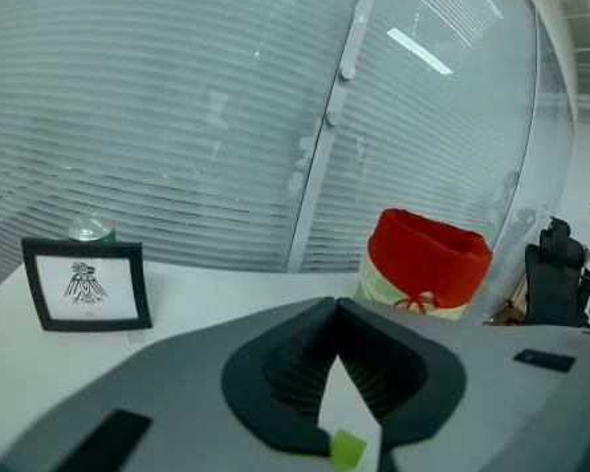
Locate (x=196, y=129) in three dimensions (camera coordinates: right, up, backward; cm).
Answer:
(-17.9, 17.8, -30.9)

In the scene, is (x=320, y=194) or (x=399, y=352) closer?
(x=399, y=352)

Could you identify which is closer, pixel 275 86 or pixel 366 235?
pixel 275 86

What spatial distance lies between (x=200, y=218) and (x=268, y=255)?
0.161m

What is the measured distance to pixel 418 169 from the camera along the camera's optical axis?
446 millimetres

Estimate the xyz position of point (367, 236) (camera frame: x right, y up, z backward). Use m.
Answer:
(0.189, -0.006, -0.502)

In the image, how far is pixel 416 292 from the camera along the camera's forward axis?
0.692 ft

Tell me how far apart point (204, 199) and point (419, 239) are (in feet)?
1.190

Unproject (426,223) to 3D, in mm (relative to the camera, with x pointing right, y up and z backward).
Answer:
(242, 16, -321)

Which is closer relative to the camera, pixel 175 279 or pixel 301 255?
pixel 175 279

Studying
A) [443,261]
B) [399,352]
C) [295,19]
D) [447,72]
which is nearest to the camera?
[399,352]

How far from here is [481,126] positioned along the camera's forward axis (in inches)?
17.04

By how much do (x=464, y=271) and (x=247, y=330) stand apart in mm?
232

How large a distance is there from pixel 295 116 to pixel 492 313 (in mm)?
2496

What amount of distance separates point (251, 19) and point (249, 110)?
0.175 metres

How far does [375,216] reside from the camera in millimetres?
480

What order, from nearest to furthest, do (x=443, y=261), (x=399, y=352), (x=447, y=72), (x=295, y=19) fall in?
(x=399, y=352), (x=443, y=261), (x=295, y=19), (x=447, y=72)

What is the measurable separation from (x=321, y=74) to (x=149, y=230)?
45.3cm

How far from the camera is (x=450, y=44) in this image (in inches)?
11.22

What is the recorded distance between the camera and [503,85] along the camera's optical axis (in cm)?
36.9

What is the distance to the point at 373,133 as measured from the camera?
0.375 meters

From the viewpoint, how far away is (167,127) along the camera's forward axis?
296mm

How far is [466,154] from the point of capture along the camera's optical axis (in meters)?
0.467
